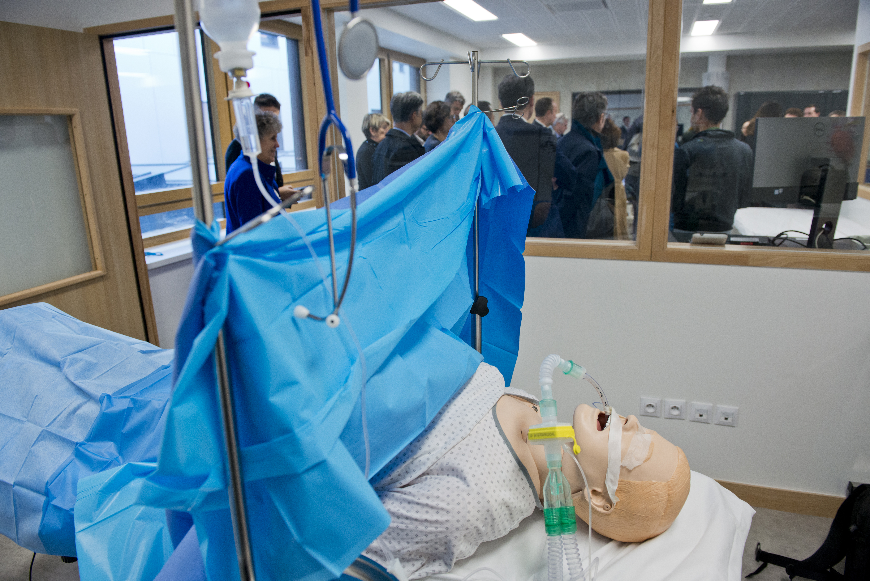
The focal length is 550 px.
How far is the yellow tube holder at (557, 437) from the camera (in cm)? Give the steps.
Opposite edges: (527, 437), (580, 448)
Real span ~ 10.7 cm
Span in pixels = sqrt((580 - 527)**2 + (448 - 437)**2) = 54 px
Depth = focal length * real span / span in pixels = 550 * 10.7 / 54 = 109.0 cm
